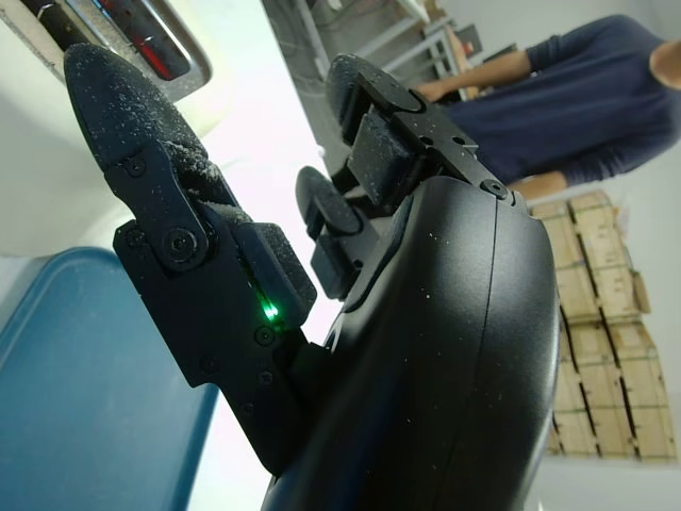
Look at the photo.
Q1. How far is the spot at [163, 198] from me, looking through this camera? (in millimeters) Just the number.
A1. 67

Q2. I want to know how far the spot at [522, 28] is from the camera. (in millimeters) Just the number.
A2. 2819

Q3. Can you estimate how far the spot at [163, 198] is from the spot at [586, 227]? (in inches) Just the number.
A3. 127

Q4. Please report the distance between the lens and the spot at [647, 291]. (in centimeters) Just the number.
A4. 249

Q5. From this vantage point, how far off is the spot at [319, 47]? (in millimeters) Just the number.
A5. 2267

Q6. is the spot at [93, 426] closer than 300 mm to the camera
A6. Yes.

